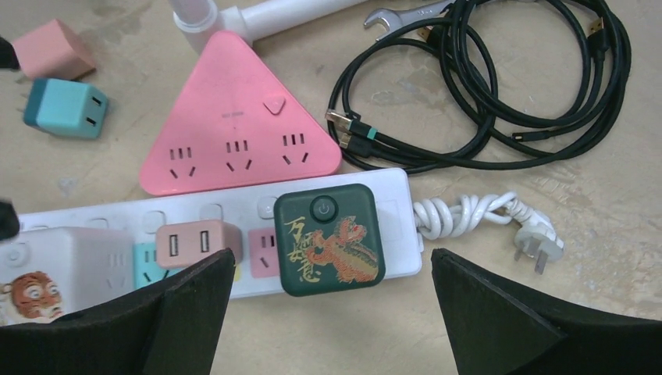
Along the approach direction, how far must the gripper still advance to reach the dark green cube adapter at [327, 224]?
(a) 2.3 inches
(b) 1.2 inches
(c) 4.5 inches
b
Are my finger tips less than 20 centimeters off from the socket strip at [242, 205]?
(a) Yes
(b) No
a
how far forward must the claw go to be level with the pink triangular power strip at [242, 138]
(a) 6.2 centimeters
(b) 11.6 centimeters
b
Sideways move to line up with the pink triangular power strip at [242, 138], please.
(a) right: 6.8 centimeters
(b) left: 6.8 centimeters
b
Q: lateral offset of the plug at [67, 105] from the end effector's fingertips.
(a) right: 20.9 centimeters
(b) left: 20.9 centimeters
b
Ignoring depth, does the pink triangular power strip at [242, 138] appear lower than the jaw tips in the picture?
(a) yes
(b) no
b
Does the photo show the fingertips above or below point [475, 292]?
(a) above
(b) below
a
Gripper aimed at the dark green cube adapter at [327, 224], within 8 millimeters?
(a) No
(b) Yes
a
